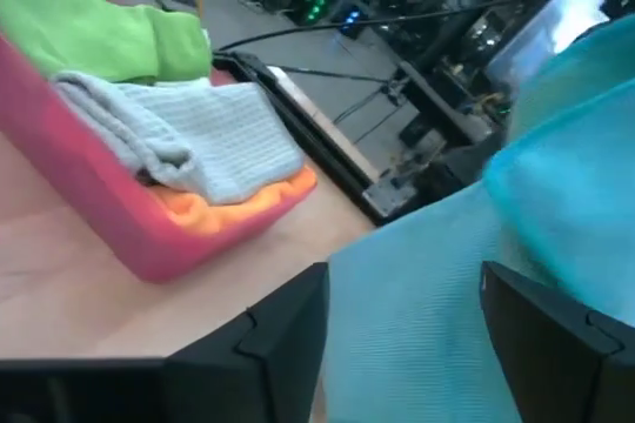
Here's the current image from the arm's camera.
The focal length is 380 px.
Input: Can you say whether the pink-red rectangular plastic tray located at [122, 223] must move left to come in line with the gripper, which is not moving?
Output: No.
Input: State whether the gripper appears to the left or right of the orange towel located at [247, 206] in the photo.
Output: Right.
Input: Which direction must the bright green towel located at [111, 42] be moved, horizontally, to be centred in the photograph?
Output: Right.
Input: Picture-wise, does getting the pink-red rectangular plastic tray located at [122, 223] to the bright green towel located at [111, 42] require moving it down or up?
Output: Up.
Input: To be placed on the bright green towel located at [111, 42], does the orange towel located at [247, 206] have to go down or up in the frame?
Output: Up.
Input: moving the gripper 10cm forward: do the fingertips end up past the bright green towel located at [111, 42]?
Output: No.
